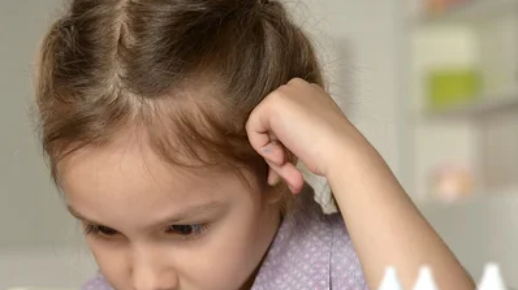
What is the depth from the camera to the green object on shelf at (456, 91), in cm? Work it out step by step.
Edge pixels: (425, 89), (480, 89)
Physical size across the line of sight ≈ 12.6 cm
Size in pixels = 480 - 425 = 55 px
Focal length ≈ 1850 px
Depth = focal length · physical size / size in pixels = 1850 · 12.6 / 55 = 423.8 cm
